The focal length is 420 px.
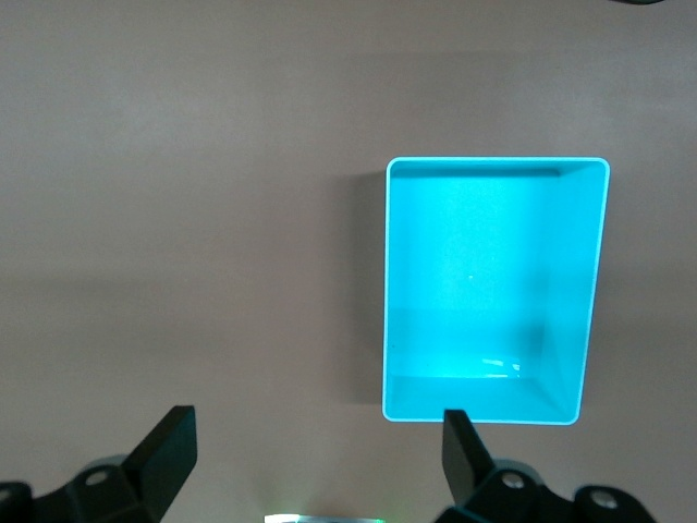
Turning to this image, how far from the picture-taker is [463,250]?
1.812 ft

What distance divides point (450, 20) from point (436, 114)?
10.8 centimetres

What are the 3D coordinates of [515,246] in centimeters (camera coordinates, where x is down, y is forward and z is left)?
(-2.1, 54.7, -21.4)

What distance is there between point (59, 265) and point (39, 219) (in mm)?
66

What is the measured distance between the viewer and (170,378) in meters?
0.610

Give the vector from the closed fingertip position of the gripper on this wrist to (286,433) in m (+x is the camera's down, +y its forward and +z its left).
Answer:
(0.190, 0.454, 0.084)

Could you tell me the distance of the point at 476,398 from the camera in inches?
21.25

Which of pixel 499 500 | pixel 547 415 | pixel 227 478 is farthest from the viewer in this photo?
pixel 227 478

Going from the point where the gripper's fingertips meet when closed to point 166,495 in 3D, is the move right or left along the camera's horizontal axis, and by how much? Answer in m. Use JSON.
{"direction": "left", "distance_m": 0.045}

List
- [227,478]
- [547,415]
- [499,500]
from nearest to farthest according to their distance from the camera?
[499,500] → [547,415] → [227,478]

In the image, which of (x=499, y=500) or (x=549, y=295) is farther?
(x=549, y=295)

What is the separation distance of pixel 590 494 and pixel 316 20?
1.773 ft

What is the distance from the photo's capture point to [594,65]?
49.7cm

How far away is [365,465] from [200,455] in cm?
24.9

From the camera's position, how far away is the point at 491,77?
50.6cm

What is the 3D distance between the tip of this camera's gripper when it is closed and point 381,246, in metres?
0.402

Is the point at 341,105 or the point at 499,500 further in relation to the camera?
the point at 341,105

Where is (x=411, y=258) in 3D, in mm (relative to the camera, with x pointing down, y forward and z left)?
(-6, 557, -79)

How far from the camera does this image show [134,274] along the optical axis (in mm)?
579

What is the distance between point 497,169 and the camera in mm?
514

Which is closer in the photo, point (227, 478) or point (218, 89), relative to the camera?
point (218, 89)

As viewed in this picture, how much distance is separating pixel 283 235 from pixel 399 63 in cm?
25.7

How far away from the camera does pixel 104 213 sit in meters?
0.564

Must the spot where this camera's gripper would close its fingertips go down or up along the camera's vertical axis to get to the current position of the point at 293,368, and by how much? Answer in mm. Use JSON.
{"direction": "down", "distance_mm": 89}

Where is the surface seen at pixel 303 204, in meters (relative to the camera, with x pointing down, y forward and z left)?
(-0.076, 0.547, 0.062)

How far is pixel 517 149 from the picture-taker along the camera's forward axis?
522 mm

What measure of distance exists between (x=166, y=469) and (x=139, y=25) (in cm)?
56.2
